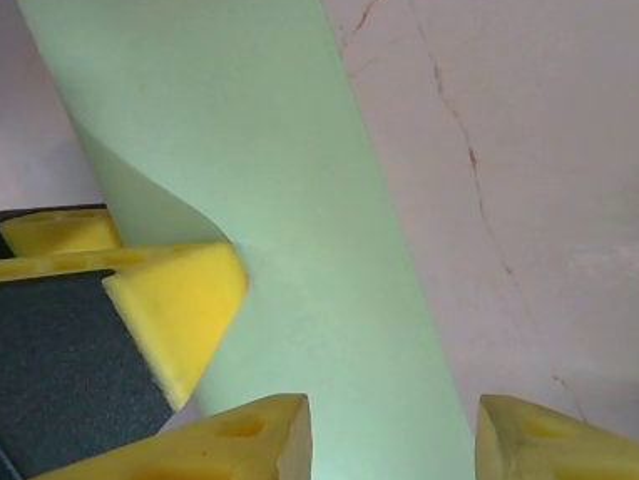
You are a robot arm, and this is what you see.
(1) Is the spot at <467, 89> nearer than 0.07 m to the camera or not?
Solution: No.
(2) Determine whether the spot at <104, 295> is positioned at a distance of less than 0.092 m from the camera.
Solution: No.
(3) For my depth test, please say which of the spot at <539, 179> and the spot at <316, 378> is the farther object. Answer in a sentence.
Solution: I think the spot at <316, 378>.
